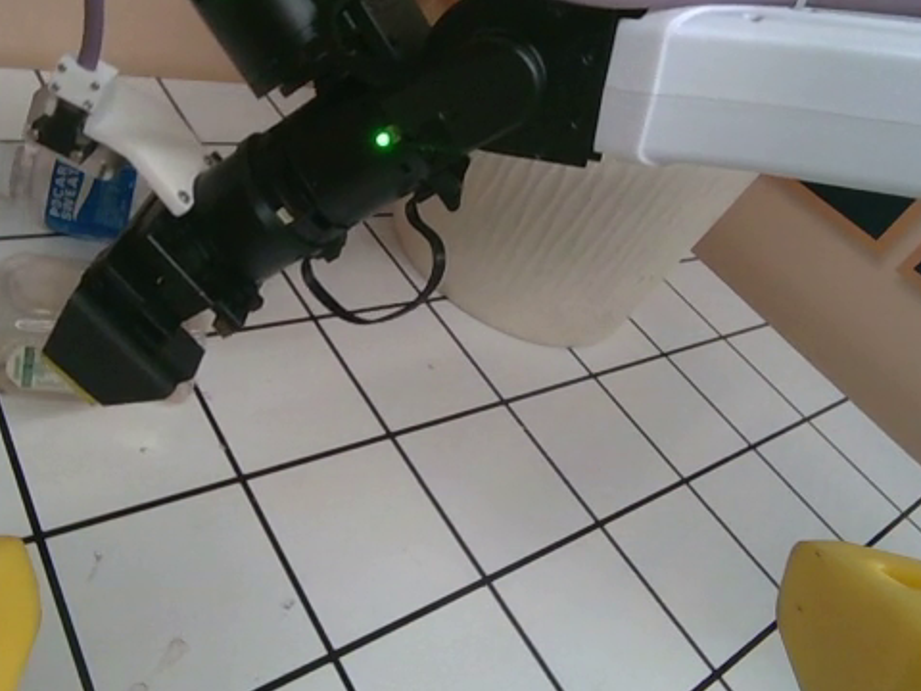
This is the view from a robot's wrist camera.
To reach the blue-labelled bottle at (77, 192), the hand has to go left.
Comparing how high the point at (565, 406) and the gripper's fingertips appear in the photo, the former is higher.
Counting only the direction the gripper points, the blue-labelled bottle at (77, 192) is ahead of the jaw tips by 34.9 cm.
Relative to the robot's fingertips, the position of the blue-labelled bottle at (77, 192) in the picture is higher.
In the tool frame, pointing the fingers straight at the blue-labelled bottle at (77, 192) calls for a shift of 18.8 cm left and 6.7 cm down.
